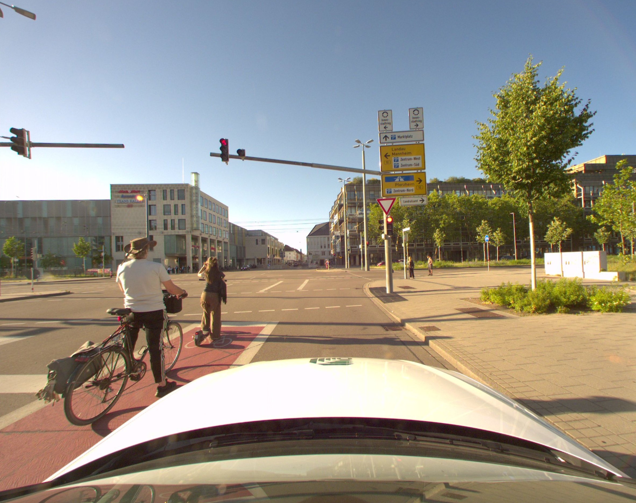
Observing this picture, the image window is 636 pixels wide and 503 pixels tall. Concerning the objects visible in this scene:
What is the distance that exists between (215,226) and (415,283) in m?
73.6

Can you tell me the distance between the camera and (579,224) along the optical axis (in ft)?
188

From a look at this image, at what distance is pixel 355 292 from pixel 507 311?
6.18 m

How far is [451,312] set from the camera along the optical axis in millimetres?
6670

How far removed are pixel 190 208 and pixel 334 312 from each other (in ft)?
216

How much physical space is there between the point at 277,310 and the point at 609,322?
7.50 metres

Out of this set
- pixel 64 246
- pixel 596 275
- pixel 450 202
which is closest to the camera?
pixel 596 275

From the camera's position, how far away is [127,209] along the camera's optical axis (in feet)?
205

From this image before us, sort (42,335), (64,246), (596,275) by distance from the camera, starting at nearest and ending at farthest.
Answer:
(42,335)
(596,275)
(64,246)

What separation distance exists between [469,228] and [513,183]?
60389 millimetres

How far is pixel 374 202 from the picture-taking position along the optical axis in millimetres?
11283

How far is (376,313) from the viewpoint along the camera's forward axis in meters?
7.18

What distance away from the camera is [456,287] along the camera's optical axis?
11.8 metres

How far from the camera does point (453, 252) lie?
233ft

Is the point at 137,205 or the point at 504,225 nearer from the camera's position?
the point at 504,225

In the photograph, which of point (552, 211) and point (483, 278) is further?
point (552, 211)

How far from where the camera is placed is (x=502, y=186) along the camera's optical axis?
7318mm

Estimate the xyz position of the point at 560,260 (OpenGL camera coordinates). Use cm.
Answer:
(1431, -55, -1481)

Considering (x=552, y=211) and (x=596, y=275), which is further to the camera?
(x=552, y=211)

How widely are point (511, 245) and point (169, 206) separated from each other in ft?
286

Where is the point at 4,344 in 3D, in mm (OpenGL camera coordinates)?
(-5960, -1750, -5137)

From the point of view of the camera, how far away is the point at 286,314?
7.34 m

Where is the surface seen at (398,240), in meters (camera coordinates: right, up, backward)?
(19.25, 2.40, -61.55)
